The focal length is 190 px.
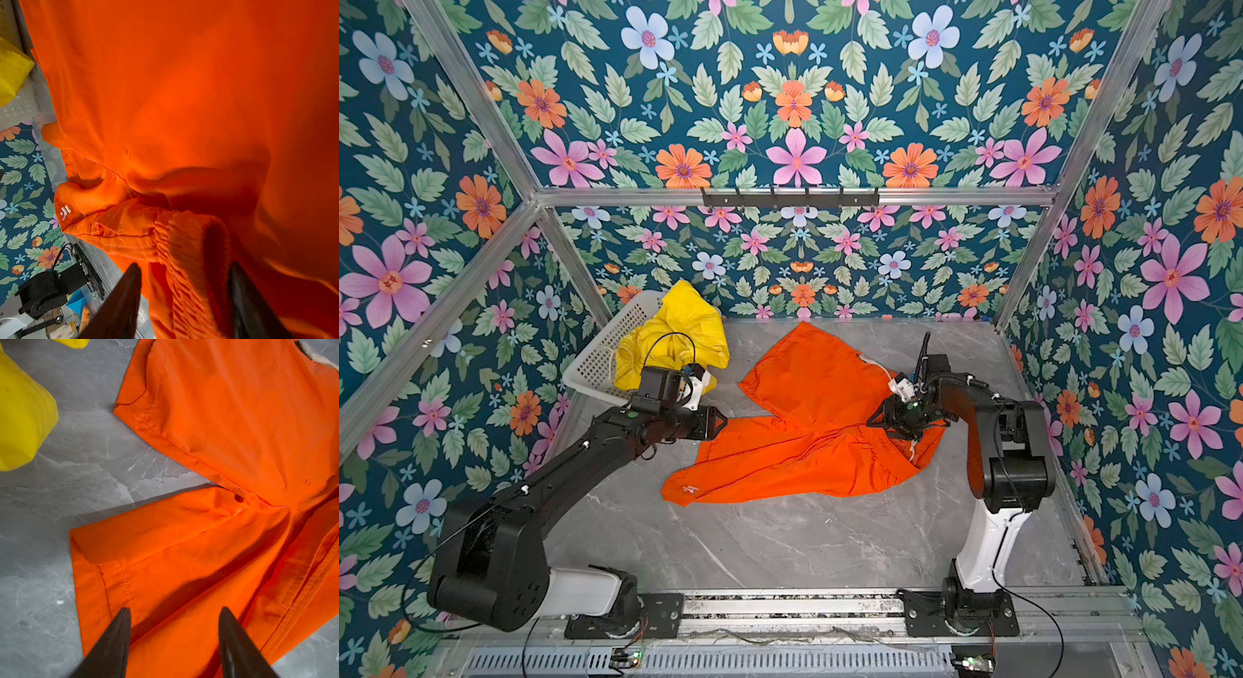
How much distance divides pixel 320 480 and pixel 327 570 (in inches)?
5.34

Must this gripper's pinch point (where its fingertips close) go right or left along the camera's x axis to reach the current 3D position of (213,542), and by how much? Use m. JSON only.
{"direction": "right", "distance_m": 0.050}

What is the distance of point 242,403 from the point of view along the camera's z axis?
261 mm

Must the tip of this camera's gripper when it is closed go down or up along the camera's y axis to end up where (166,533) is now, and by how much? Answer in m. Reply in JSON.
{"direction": "up", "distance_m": 0.027}

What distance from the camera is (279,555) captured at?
0.789ft

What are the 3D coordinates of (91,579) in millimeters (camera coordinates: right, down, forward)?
(-76, 64, 186)

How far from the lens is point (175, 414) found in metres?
0.220

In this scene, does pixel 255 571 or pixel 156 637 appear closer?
pixel 156 637

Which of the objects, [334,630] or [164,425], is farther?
[334,630]

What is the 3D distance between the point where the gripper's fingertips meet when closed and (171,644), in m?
0.117

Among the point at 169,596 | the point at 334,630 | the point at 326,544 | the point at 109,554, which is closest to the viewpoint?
the point at 109,554

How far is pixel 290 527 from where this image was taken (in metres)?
0.253

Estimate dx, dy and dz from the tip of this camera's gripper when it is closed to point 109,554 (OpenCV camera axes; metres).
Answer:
(-0.057, -0.012, 0.084)

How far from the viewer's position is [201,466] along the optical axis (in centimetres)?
22.7

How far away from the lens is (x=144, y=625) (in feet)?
0.634

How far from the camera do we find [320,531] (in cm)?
23.3

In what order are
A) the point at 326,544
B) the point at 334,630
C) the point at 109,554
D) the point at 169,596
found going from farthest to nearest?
the point at 334,630, the point at 326,544, the point at 169,596, the point at 109,554

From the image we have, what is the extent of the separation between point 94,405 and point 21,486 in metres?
0.108

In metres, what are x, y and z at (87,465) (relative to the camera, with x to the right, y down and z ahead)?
(-0.086, -0.042, 0.202)

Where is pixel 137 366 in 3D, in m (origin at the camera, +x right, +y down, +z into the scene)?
(-0.038, -0.164, 0.236)

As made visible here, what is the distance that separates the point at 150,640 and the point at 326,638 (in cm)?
25.1

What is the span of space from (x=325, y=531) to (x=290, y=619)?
0.112 meters

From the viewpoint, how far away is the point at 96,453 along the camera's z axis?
207 millimetres

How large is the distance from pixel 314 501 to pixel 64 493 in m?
0.326

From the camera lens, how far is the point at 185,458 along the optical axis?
22.5 centimetres

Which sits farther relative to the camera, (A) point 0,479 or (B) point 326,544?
(B) point 326,544

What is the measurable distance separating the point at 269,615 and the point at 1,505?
0.933 ft
